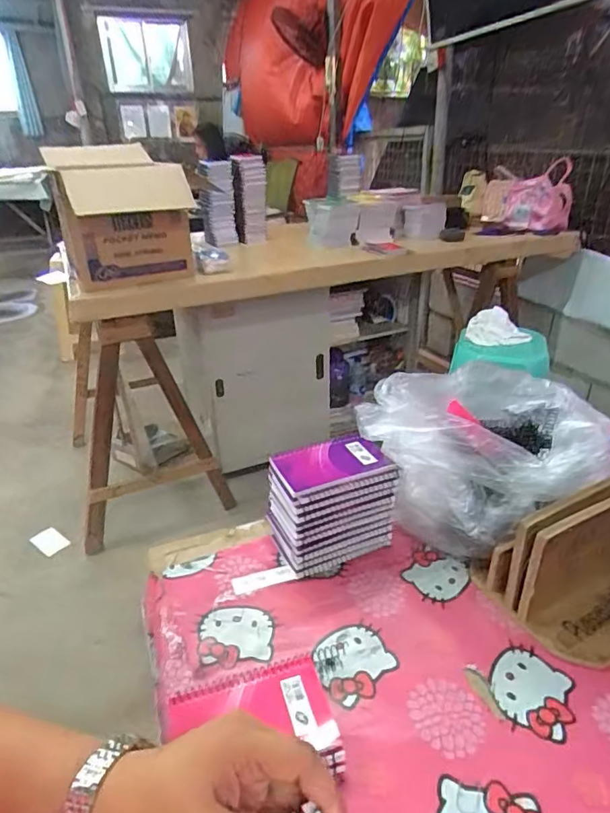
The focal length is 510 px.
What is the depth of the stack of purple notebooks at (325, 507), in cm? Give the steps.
Endpoints: (333, 440), (333, 573)
True span ≈ 16.7 cm
Span in pixels = 573 − 440 = 133 px
Depth = focal length × true span / span in pixels = 510 × 16.7 / 133 = 64.0 cm
